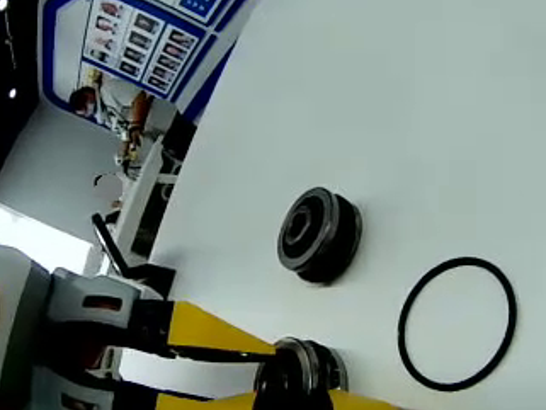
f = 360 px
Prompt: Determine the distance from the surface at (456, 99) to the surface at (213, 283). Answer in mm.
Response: 230 millimeters

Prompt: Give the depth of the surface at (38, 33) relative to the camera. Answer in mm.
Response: 2796 millimeters

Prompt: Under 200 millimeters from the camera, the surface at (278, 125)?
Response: no

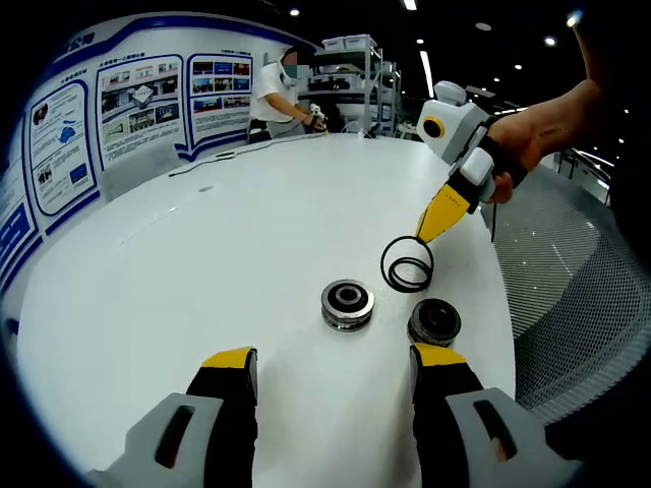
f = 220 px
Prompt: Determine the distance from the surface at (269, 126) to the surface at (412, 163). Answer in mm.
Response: 1209 millimeters

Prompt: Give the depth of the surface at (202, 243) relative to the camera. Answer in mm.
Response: 260 millimeters

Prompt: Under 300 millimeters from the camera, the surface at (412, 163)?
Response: no

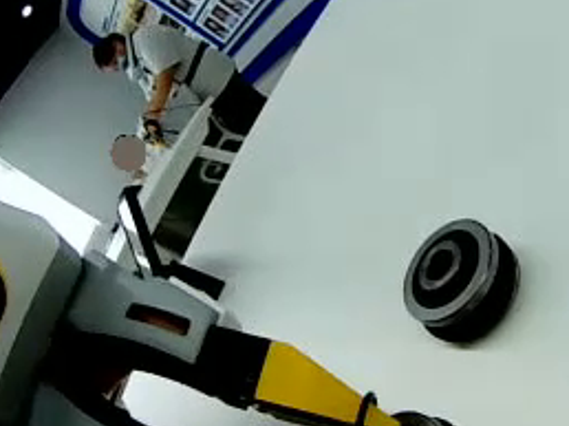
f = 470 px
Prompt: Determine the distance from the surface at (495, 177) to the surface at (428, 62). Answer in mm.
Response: 154 millimeters

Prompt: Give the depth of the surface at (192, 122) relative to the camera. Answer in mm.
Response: 2161 millimeters

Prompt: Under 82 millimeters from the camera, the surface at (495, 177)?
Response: no

